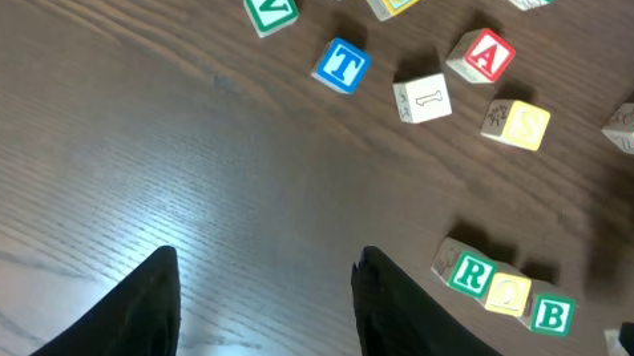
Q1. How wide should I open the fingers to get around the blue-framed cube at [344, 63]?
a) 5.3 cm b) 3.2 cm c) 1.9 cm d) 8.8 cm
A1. b

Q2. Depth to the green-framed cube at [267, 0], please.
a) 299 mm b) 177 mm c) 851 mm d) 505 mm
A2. a

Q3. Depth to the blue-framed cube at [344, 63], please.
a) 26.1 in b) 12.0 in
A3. b

